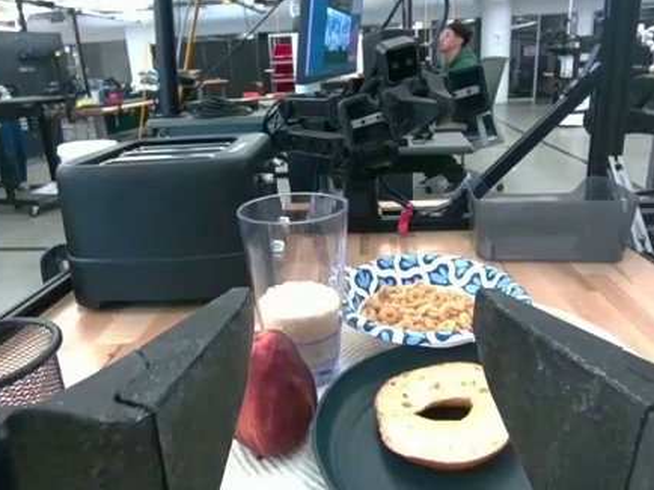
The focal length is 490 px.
Looking at the gripper, is the brown bagel at <448, 445> off to its left or its right? -> right
Can you confirm the red apple at <278, 407> lies to the right of the end effector? Answer yes or no. -> no
What's the remaining forward stroke to the brown bagel at <448, 445>? Round it. -> about 14 cm
How big a vertical shift, in the gripper frame, aims the gripper at the dark green plate at <362, 466>? Round it. -> 19 cm down
